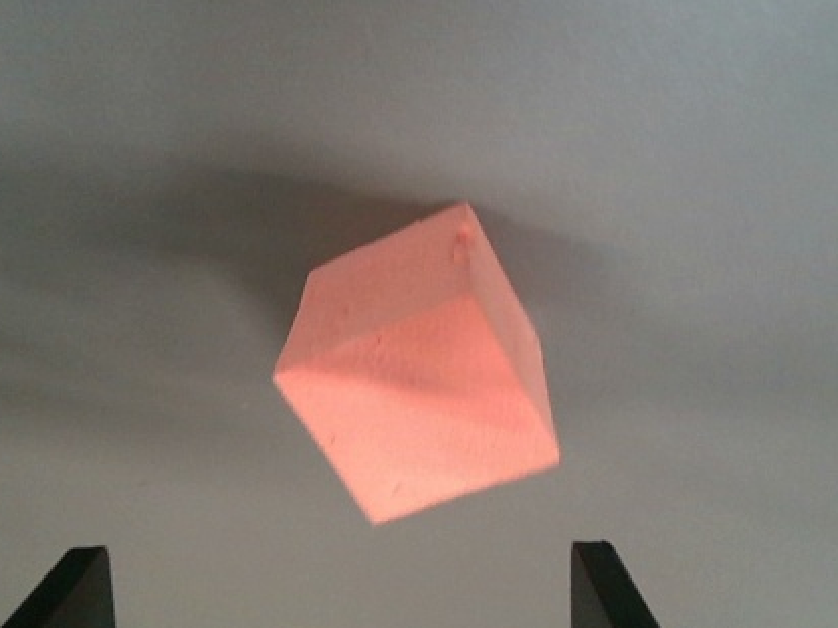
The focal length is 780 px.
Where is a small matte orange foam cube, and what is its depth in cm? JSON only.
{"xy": [410, 366], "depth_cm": 20.6}
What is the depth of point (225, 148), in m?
0.24
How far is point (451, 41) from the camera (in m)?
0.22
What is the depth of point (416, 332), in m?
0.20
